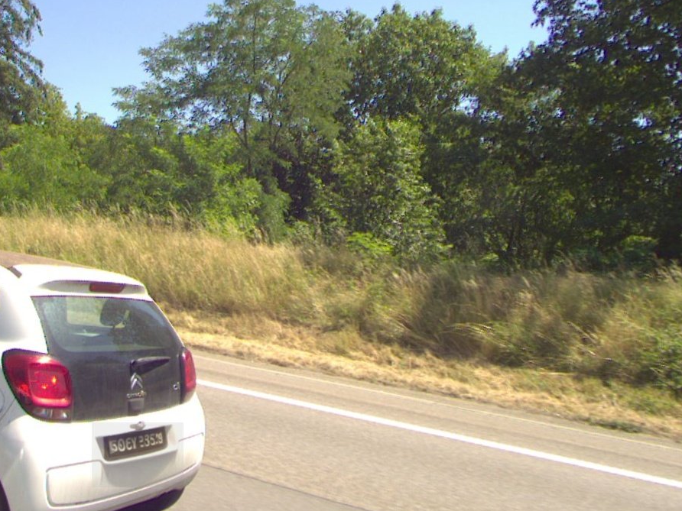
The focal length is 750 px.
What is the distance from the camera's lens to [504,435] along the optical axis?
402 inches

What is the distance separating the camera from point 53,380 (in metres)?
3.04

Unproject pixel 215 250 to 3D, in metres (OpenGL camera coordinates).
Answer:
(-3.21, 0.13, -19.06)

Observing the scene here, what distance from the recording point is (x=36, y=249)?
2009 centimetres

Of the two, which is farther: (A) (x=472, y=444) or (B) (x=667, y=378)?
(B) (x=667, y=378)

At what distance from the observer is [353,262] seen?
18.3 m

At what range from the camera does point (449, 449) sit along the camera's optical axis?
8.53 meters

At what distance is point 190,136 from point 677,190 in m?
15.1

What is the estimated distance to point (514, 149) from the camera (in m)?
22.6

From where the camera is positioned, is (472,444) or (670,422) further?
(670,422)

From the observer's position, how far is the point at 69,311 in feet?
10.9

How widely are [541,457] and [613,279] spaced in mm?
11133

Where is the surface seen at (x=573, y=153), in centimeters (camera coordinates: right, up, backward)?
(646, 280, -2334)

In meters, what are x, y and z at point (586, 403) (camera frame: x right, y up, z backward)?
(3.91, -2.35, -13.31)

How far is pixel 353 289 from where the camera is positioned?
1634 cm

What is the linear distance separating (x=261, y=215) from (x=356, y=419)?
58.1 feet

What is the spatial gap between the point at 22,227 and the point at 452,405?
14.8 metres

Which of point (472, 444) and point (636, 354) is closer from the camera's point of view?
point (472, 444)

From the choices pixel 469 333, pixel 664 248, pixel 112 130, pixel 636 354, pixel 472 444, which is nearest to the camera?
pixel 472 444

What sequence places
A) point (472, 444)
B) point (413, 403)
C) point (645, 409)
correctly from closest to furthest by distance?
1. point (472, 444)
2. point (413, 403)
3. point (645, 409)

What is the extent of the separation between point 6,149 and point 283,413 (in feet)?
85.9

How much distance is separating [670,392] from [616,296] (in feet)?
8.76

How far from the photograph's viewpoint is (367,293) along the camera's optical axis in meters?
16.2
